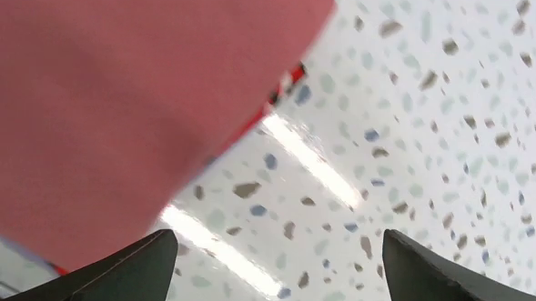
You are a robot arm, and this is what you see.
Horizontally, the red cloth located at (84,77) is offset from the gripper to the left.
The forward distance from the fingertips along the gripper's axis to the red cloth located at (84,77) is 9.4 centimetres.
